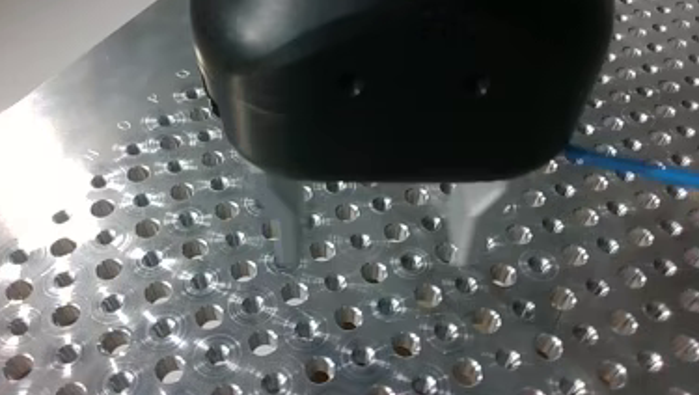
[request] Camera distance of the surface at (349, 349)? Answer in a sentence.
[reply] The surface at (349, 349) lies at roughly 176 millimetres from the camera.
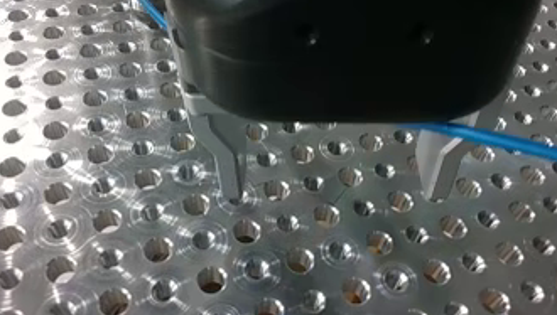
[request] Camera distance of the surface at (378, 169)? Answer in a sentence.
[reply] The surface at (378, 169) lies at roughly 195 millimetres from the camera.
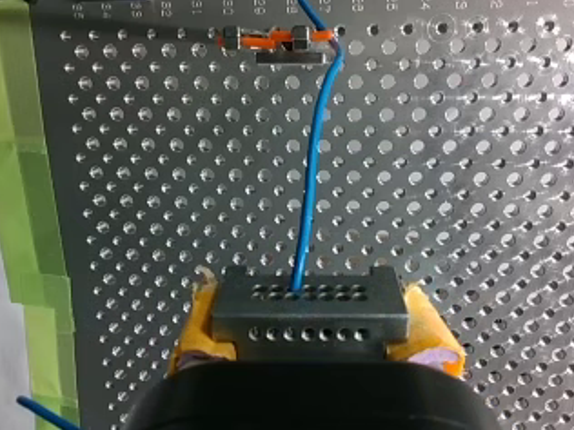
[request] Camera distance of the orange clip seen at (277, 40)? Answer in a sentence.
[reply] The orange clip seen at (277, 40) lies at roughly 190 millimetres from the camera.
